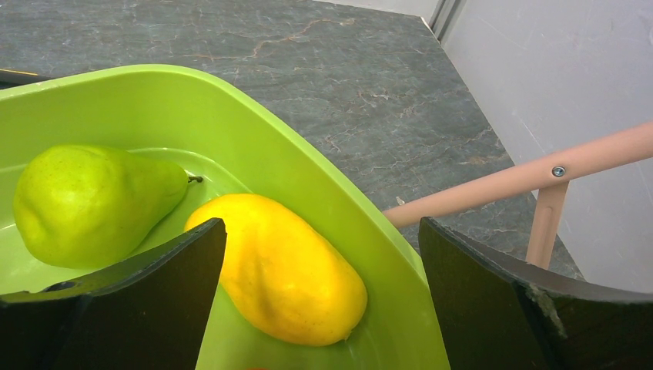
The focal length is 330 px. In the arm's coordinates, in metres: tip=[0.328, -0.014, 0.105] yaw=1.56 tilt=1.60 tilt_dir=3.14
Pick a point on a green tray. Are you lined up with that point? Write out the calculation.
Green tray: pixel (159, 111)
Where the gripper would land if lowered vertically: (310, 260)
Gap right in the picture ≈ -0.110 m
Gap up in the picture ≈ 0.107 m
Picture right, in the arm's axes = (cos(yaw), sin(yaw)) = (cos(1.56), sin(1.56)) = (0.011, 1.000)
Picture up, in the arm's axes = (-sin(yaw), cos(yaw)) = (-1.000, 0.011)
Move = gap right × picture right + gap up × picture up = -0.110 × (0.011, 1.000) + 0.107 × (-1.000, 0.011) = (-0.108, -0.109) m
Target = tip + move = (0.328, -0.014) + (-0.108, -0.109) = (0.220, -0.123) m
Distance to move = √((-0.108)² + (-0.109)²) = 0.153 m
Lined up (within 0.02 m)? 0.153 ≥ 0.02, so no
